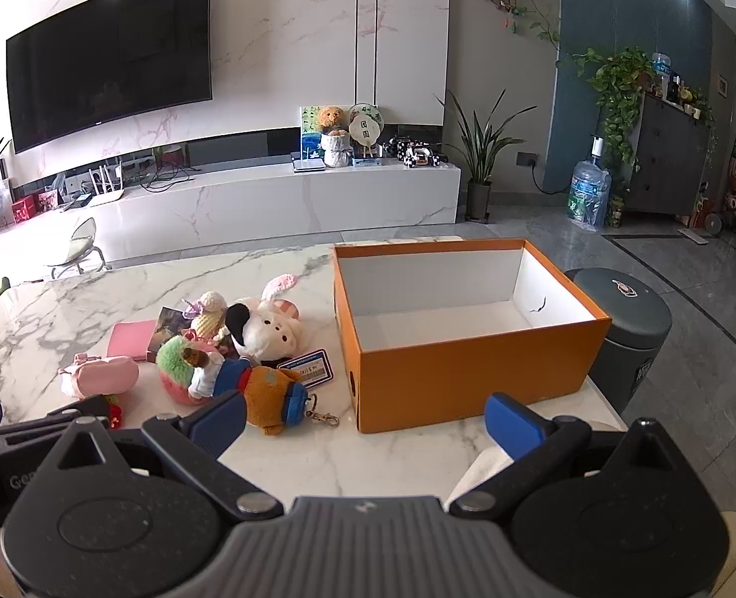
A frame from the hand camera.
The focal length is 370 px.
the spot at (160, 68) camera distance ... 126 cm
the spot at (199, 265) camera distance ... 68 cm
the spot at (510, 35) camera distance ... 162 cm
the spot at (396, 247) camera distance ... 50 cm
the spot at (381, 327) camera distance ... 53 cm
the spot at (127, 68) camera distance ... 120 cm
